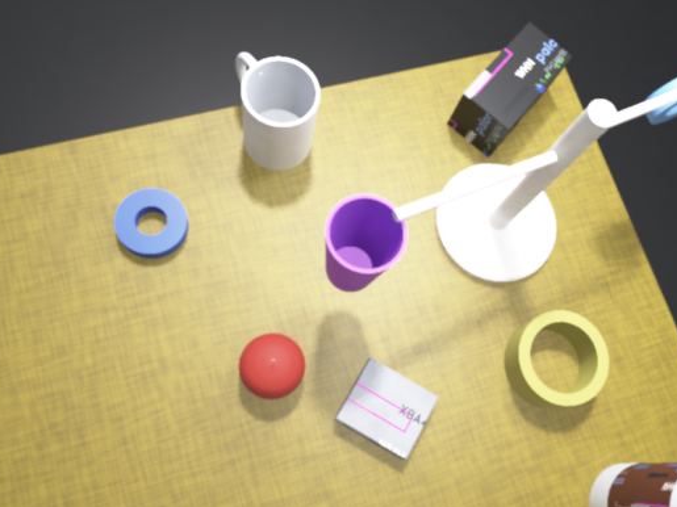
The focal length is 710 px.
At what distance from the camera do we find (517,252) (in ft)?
2.588

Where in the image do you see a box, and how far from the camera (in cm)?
(508, 89), 77.8 cm

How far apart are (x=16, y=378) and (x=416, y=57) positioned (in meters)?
1.181

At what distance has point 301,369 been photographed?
27.36 inches

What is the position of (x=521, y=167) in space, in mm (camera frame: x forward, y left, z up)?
(604, -158, 75)

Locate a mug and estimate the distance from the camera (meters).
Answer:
[278,103], 0.803 meters

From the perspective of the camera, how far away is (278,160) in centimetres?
77.6

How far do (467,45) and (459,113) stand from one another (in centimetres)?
91.9

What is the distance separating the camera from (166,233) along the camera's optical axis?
746 millimetres

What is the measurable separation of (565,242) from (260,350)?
378mm

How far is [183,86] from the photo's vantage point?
5.042 ft

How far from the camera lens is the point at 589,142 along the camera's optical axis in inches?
22.63

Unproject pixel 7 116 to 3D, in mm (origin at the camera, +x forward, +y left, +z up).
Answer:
(1475, 653, 272)

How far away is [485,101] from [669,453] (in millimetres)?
438

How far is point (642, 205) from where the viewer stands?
1580 millimetres

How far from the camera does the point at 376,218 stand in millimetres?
615
